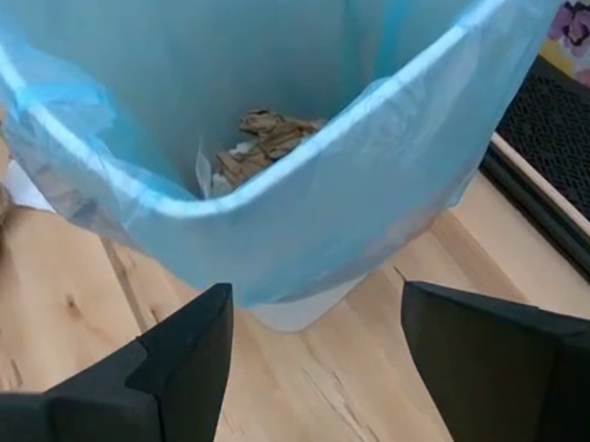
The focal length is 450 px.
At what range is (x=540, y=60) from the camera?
809 millimetres

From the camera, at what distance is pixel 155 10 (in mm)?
264

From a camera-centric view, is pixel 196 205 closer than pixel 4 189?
Yes

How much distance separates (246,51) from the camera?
1.080 feet

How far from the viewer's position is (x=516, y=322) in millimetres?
67

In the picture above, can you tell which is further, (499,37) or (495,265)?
(495,265)

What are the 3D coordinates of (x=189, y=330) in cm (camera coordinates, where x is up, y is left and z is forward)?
(-2.0, 1.9, 7.9)

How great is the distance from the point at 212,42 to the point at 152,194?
0.683 ft

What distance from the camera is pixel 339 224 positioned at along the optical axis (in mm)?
172

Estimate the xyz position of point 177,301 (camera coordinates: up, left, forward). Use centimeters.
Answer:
(-7.7, 11.2, 41.8)

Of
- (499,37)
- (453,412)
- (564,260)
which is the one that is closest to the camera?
(453,412)

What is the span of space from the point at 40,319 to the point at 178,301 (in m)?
0.139

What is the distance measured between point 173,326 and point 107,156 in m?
0.080

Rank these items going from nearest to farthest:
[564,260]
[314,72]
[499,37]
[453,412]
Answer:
[453,412] → [499,37] → [314,72] → [564,260]

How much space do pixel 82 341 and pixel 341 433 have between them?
250 millimetres

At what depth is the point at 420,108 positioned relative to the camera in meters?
0.152

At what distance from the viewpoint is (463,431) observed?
3.09 inches

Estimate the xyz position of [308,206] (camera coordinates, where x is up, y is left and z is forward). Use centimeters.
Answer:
(0.5, -0.4, 15.1)

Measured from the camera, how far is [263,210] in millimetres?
138

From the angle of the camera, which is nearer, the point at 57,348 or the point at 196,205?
the point at 196,205

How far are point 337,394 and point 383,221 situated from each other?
0.230m

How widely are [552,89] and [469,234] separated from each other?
0.516 m

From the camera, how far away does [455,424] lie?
8.1cm
